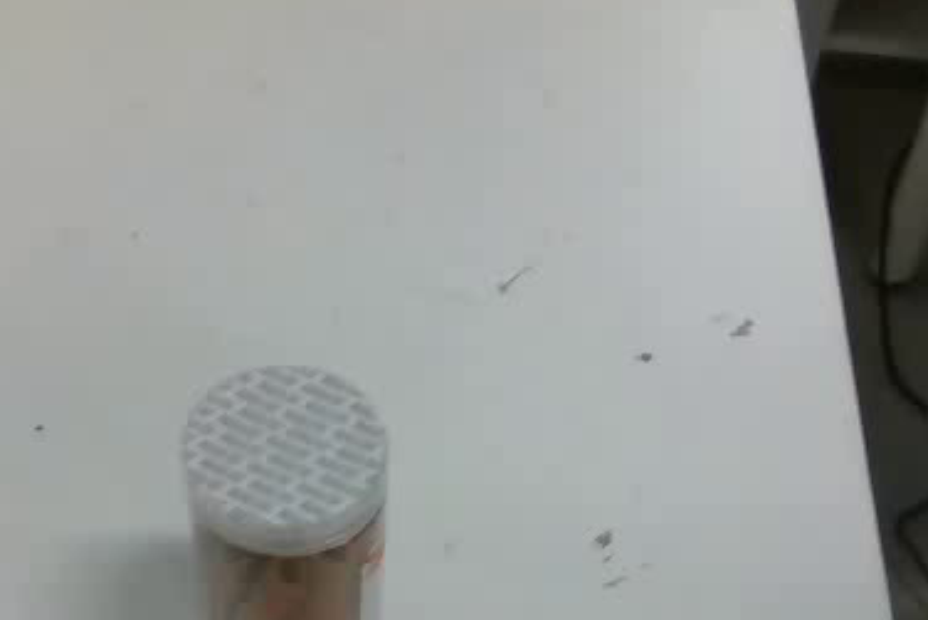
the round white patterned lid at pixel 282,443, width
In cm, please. Approximately 6.1 cm.
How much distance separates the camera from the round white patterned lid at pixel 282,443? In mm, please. Approximately 451 mm.
